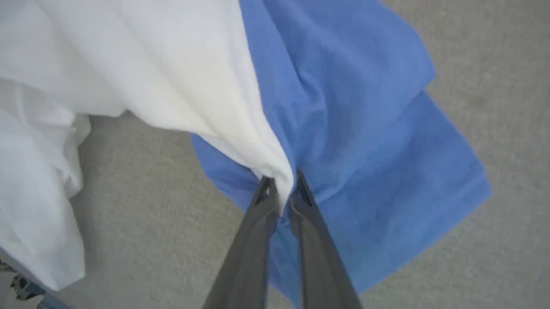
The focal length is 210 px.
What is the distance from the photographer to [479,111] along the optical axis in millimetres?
107

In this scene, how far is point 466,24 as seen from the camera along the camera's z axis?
111 mm

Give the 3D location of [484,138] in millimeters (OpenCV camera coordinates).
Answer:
(108, -8, 106)

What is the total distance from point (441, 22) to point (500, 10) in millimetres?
36

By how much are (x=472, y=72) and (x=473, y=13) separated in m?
0.036

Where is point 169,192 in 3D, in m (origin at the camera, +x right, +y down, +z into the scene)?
(-0.064, 0.023, 0.128)

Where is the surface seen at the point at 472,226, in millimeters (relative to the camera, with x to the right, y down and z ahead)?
(105, 38, 109)

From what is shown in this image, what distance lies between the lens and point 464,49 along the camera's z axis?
0.110m

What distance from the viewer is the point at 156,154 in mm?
133

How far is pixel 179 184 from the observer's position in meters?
0.129

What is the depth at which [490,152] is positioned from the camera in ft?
0.344

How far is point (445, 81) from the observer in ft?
0.358

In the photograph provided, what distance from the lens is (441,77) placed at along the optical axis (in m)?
0.109

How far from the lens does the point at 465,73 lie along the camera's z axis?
0.356 ft
